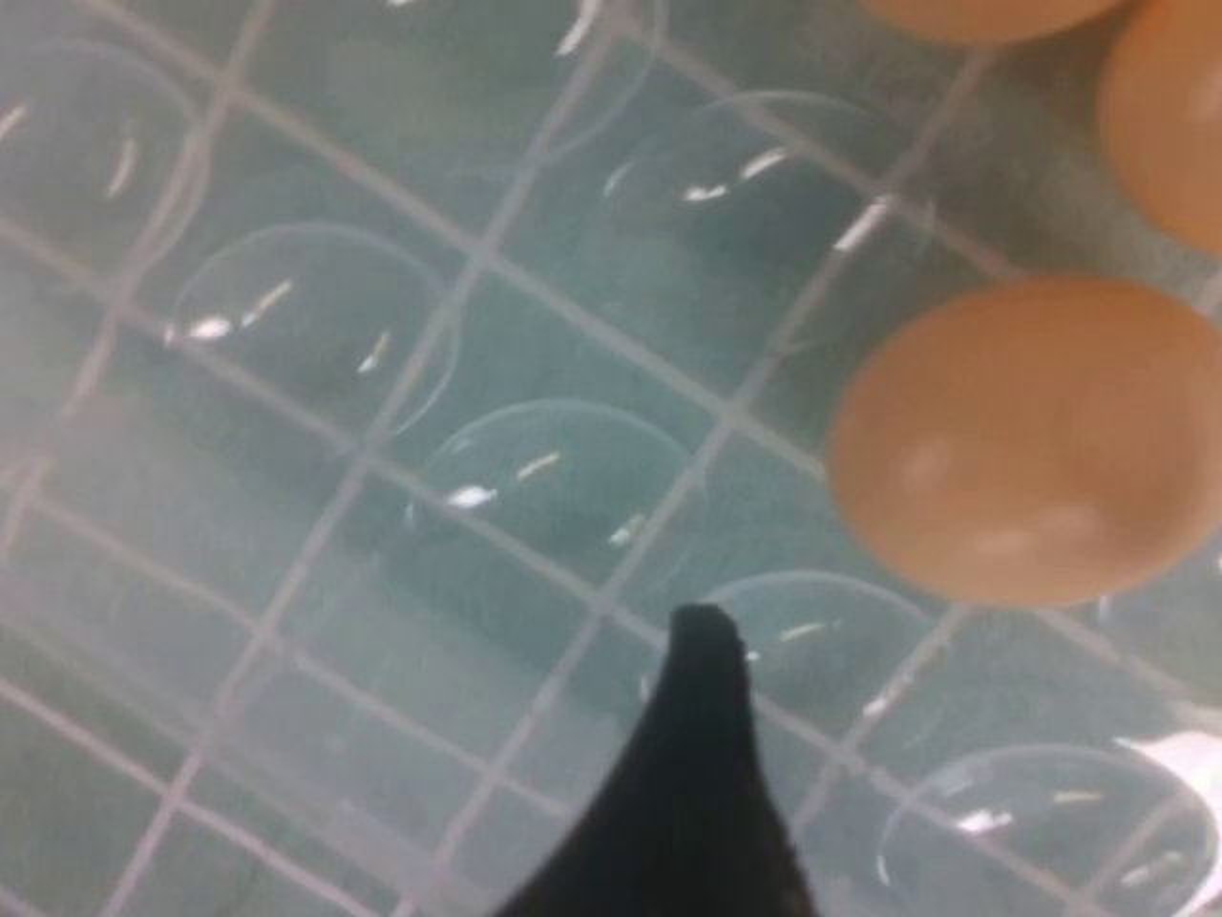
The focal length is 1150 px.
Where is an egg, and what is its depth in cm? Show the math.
Pixel: (1024, 447)
Edges: (1024, 281), (1024, 604)
Size in the image = 604 - 281 = 323 px
Real size: about 4.2 cm
Depth = focal length * real size / size in the image = 1150 * 4.2 / 323 = 15.0 cm
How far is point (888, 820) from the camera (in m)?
0.20
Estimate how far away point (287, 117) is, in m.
0.18
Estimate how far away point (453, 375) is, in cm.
19.2
